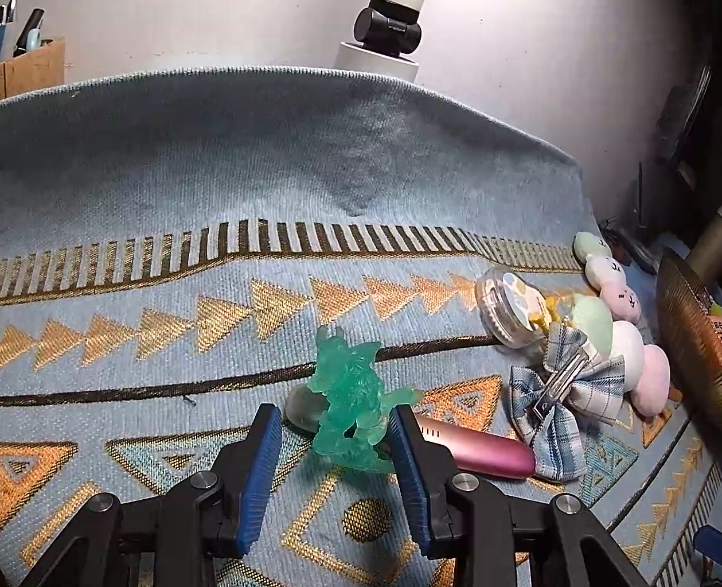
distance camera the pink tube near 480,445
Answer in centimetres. The pink tube near 480,445 sits about 13.2 centimetres away.
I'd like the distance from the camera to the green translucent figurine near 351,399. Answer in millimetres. The depth is 109 millimetres.
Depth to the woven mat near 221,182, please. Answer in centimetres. 16.9 centimetres from the camera.
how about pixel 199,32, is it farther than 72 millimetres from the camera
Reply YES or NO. YES
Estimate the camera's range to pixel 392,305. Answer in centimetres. I'd say 16.3 centimetres.
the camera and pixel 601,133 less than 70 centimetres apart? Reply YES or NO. YES
